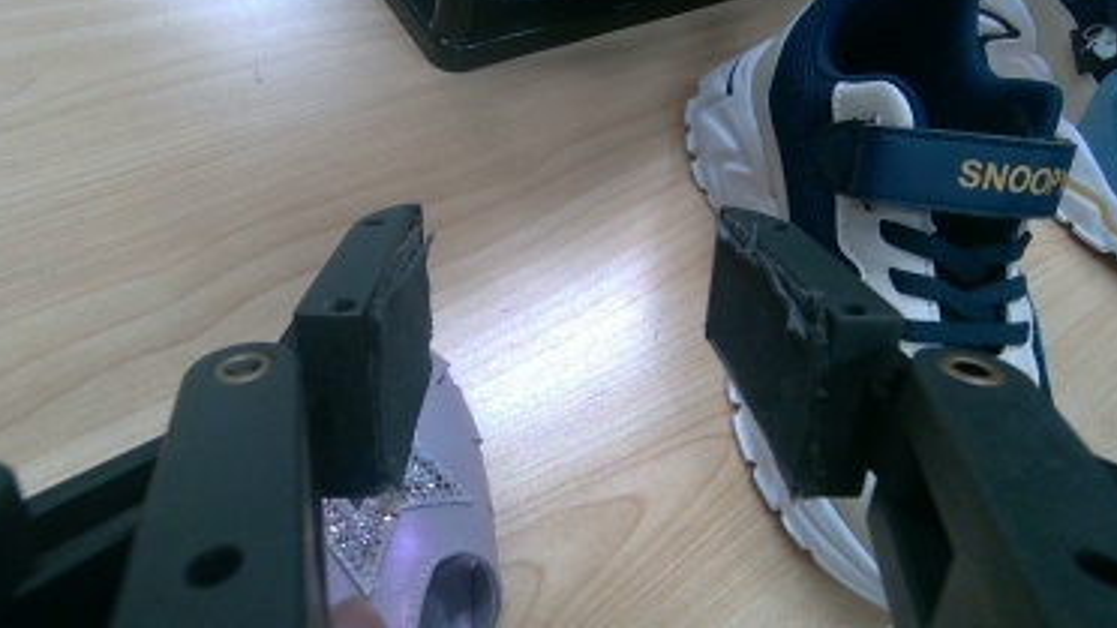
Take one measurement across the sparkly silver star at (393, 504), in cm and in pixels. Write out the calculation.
Physical size ≈ 2.9 cm
Edge pixels: (338, 555), (440, 462)
Size in pixels = √((440 - 338)² + (555 - 462)²) = 138 px
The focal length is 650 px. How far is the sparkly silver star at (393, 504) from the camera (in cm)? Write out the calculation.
Distance = focal length × physical size / size in pixels = 650 × 2.9 / 138 = 13.7 cm
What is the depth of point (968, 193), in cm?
16.8
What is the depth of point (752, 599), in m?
0.188
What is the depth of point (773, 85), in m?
0.226
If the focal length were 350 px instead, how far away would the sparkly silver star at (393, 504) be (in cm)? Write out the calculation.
Distance = focal length × physical size / size in pixels = 350 × 2.9 / 138 = 7.4 cm
